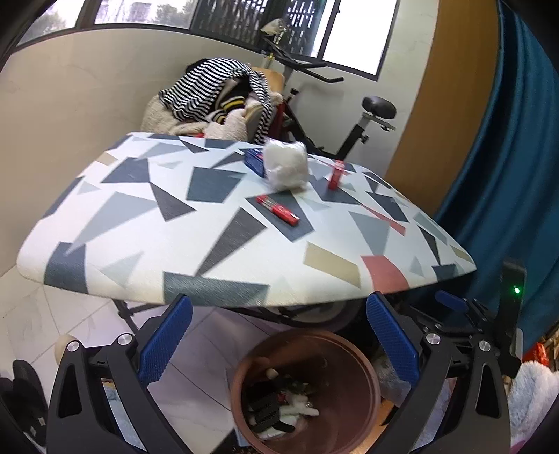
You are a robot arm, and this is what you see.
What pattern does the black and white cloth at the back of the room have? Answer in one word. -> striped
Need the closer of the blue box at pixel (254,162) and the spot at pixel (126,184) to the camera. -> That's the spot at pixel (126,184).
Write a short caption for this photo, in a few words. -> Gripper facing a table with a geometric pattern
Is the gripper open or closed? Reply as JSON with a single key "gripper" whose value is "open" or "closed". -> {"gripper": "open"}
